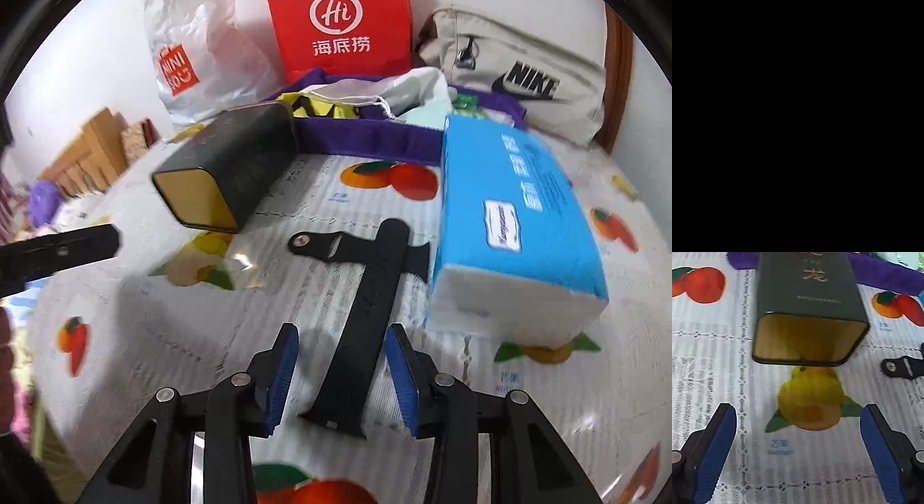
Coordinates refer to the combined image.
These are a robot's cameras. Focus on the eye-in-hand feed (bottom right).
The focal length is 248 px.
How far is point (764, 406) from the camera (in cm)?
17.6
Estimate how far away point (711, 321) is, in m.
0.207
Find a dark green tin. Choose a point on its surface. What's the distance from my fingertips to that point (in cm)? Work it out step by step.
Where the fingertips would meet: pixel (798, 409), depth ≈ 13.1 cm
Dark green tin: pixel (811, 283), depth ≈ 17.0 cm
Forward = object depth - fingertip depth = 17.0 - 13.1 = 3.9 cm
Right of the fingertips ≈ 0.9 cm
Down from the fingertips ≈ -7.8 cm
Distance = √(forward² + right² + down²) = √(3.9² + 0.9² + (-7.8)²) = 8.8 cm
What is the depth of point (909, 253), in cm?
31.9
